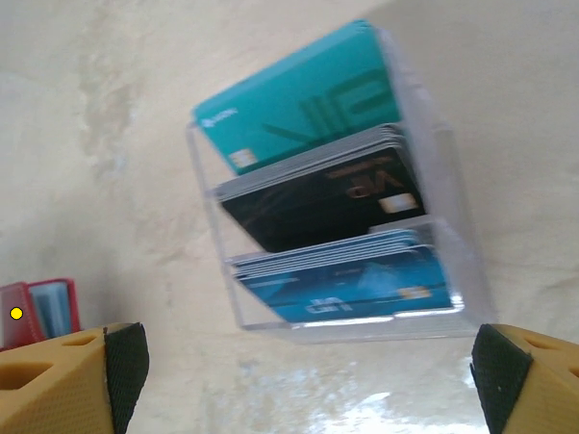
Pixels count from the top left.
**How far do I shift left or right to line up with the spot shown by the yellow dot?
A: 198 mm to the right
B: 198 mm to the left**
B: 198 mm to the left

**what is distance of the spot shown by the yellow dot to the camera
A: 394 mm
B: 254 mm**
B: 254 mm

